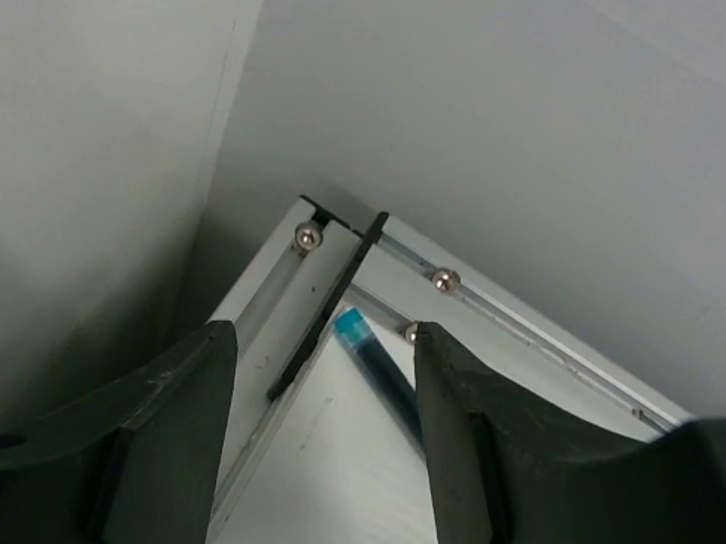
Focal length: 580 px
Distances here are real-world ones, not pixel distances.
Kindly provide the distance between the spot at pixel column 340, row 72 and the spot at pixel column 35, row 243.
Somewhere around 5.3 inches.
Tell me which of the spot at pixel column 72, row 282 and the spot at pixel column 58, row 23 is more distant from the lens.
I think the spot at pixel column 72, row 282.
Check whether the spot at pixel column 49, row 543 lies at a greater depth than the spot at pixel column 295, row 403. Return a boolean.
false
Checking: how far is the spot at pixel column 340, row 72 from my camera right now?
It's 9.5 inches away.
